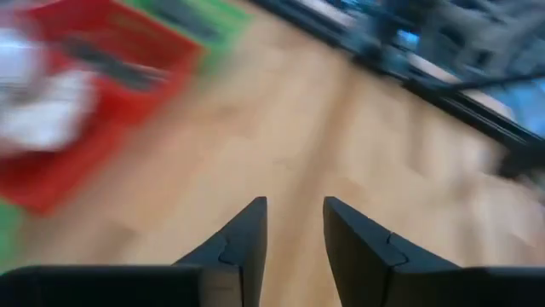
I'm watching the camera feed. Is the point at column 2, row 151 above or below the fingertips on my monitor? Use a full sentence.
The point at column 2, row 151 appears above the fingertips in the picture.

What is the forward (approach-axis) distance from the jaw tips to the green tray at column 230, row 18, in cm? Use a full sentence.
Along the tool axis, the green tray at column 230, row 18 sits beyond the tool tip by 34 centimeters.

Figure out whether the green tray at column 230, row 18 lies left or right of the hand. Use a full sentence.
From the hand's current position, the green tray at column 230, row 18 is to the left.

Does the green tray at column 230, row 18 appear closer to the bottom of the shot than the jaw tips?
No.

